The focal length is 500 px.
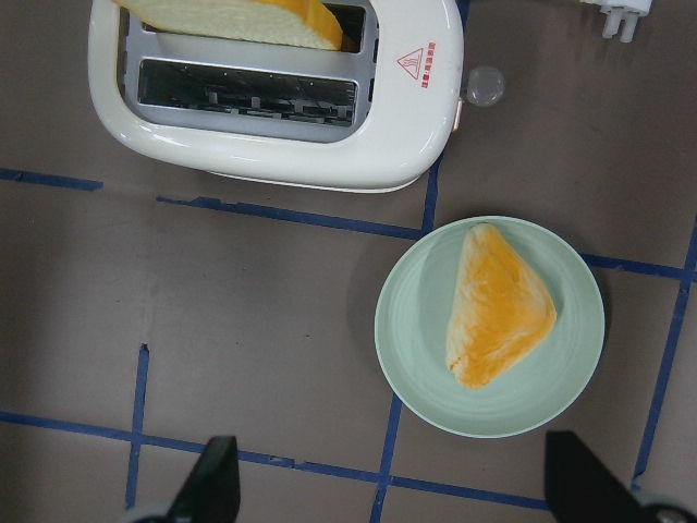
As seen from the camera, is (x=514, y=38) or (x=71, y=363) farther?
(x=71, y=363)

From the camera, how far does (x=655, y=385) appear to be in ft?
1.510

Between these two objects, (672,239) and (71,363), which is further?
(71,363)

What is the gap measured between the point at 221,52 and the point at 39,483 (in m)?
0.470

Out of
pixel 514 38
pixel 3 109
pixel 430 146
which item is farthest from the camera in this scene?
pixel 3 109

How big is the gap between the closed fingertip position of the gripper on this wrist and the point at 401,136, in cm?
18.7

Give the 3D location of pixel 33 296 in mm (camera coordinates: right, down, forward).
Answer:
(-307, 37, 479)

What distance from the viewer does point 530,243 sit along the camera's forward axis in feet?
1.435

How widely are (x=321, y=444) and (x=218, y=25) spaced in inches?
14.67

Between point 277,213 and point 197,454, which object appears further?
point 197,454

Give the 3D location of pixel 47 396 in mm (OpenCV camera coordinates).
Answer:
(-301, 135, 491)

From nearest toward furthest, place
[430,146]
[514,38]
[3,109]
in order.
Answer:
1. [430,146]
2. [514,38]
3. [3,109]

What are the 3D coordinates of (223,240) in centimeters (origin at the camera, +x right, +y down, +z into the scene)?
(-12.1, -1.6, 46.3)

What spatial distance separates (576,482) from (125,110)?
289mm

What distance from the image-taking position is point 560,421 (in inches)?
18.45

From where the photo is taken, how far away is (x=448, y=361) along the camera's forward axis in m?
0.442

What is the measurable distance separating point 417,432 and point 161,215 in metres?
0.313

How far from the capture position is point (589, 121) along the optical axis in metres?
0.435

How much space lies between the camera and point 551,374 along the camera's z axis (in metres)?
0.453

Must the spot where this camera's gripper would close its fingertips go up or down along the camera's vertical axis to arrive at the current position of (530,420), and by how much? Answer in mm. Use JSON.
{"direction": "down", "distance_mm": 85}

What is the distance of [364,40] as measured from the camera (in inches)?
11.44

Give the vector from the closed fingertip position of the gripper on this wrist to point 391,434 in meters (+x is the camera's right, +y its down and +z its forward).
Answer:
(0.024, 0.107, 0.319)

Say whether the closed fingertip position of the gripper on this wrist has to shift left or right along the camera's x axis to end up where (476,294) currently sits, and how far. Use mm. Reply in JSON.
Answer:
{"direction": "right", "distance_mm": 89}

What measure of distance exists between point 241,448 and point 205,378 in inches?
3.03

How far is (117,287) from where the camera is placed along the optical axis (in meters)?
0.474

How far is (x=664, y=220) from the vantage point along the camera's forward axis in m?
0.442

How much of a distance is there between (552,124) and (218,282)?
331 mm
